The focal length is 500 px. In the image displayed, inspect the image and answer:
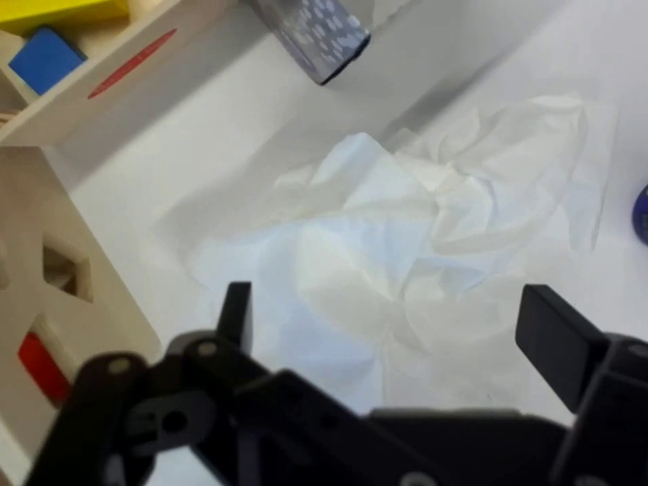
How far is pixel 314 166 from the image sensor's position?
0.269 meters

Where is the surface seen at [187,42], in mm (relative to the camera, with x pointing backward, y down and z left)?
(-259, -107, 73)

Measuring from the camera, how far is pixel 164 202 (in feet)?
0.914

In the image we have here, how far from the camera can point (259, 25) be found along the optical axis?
0.267 m

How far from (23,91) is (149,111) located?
0.066 m

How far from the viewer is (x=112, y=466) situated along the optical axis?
8.0 centimetres

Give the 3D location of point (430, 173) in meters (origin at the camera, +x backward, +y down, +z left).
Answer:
(-0.238, -0.033, -0.050)

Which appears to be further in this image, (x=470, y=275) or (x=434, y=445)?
(x=470, y=275)

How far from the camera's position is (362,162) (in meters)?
0.243

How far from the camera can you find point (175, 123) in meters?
0.271

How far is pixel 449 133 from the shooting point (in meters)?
0.289

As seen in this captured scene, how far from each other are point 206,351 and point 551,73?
267mm

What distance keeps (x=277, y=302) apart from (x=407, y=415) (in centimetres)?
18.6

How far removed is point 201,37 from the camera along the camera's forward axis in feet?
0.866

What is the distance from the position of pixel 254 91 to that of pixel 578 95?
186mm

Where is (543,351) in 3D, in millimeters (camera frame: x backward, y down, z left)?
(-149, 32, -63)

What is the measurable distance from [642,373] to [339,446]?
72 mm

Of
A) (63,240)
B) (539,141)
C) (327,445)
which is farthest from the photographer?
(539,141)

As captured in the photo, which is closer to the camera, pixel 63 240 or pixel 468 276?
pixel 63 240

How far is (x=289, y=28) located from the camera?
0.224 m

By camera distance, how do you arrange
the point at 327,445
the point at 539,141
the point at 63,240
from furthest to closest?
the point at 539,141 > the point at 63,240 > the point at 327,445

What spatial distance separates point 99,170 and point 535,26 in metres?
0.257

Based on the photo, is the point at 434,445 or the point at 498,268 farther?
the point at 498,268
